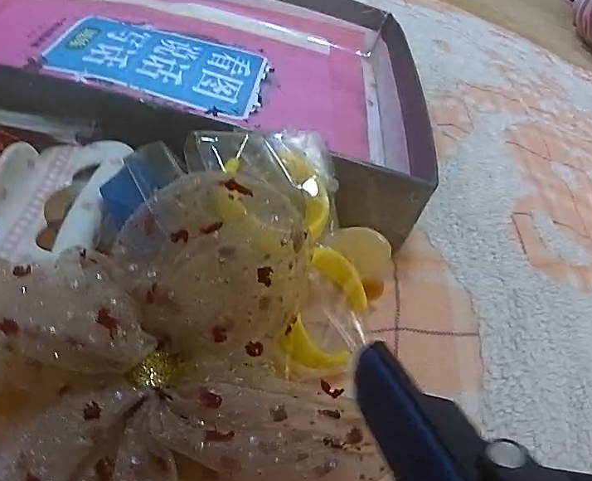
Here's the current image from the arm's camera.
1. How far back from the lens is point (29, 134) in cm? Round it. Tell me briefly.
From where the picture was taken, point (29, 134) is about 16 centimetres away.
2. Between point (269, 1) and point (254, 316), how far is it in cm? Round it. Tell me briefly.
A straight line from point (254, 316) to point (269, 1) would be 31 centimetres long.
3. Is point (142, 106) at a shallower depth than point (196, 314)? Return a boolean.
False
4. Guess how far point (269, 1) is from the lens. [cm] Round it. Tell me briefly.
The range from the camera to point (269, 1) is 35 centimetres.
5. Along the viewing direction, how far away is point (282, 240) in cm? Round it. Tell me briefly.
The camera sees point (282, 240) at a depth of 12 centimetres.
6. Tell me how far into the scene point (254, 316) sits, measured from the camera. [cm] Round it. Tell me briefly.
The camera sees point (254, 316) at a depth of 12 centimetres.
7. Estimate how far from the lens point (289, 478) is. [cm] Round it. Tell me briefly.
Point (289, 478) lies at roughly 10 centimetres from the camera.
